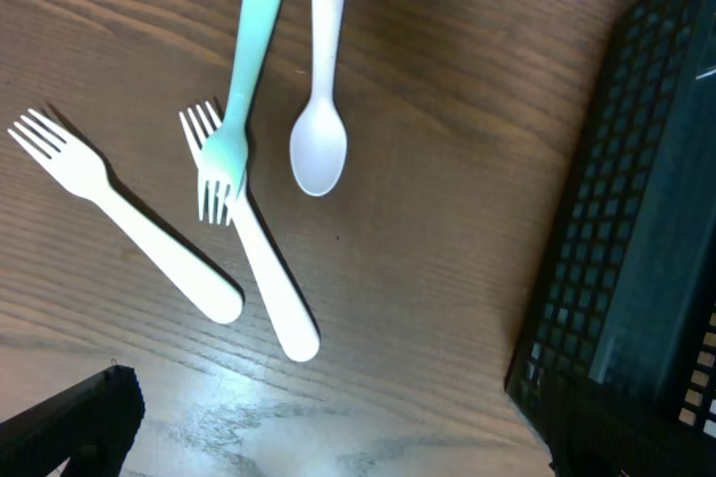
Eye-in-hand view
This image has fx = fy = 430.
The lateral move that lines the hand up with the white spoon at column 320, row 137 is 0.3 inches left.
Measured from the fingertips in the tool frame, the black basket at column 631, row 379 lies 7.6 inches right, 5.2 inches down and 5.4 inches forward.
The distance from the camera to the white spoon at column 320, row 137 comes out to 9.9 inches.
